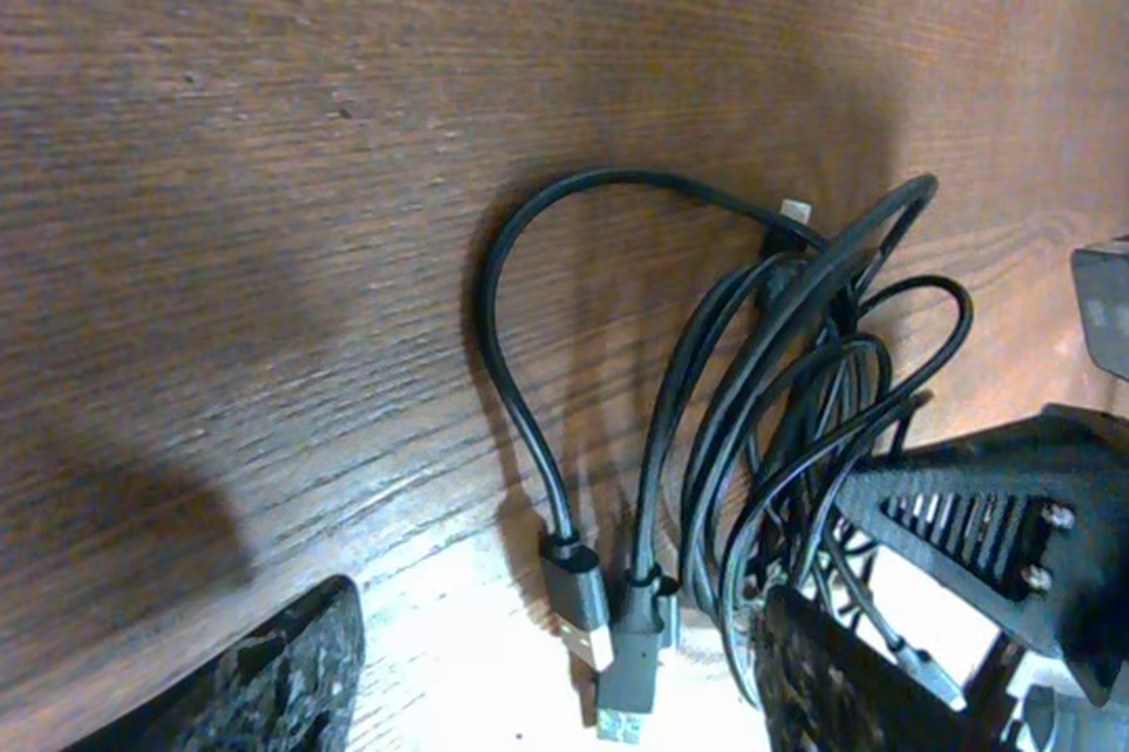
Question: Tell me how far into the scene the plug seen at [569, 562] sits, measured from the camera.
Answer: Close to 13.8 centimetres.

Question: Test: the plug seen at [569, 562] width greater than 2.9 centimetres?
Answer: No.

